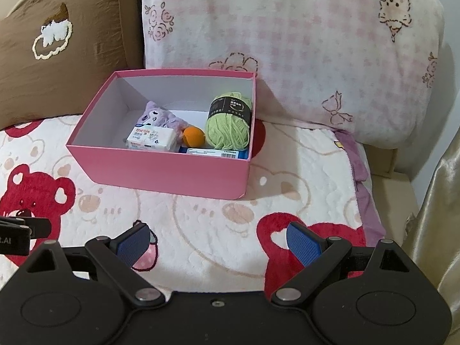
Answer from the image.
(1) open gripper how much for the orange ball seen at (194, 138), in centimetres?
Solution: 4cm
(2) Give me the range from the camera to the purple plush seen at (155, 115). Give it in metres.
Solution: The camera is 0.43m from the purple plush seen at (155, 115).
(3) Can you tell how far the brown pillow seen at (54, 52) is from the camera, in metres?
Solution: Maybe 0.38m.
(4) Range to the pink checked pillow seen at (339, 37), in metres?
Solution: The pink checked pillow seen at (339, 37) sits about 0.32m away.
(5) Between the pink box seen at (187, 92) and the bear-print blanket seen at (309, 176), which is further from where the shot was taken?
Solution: The pink box lies farther out.
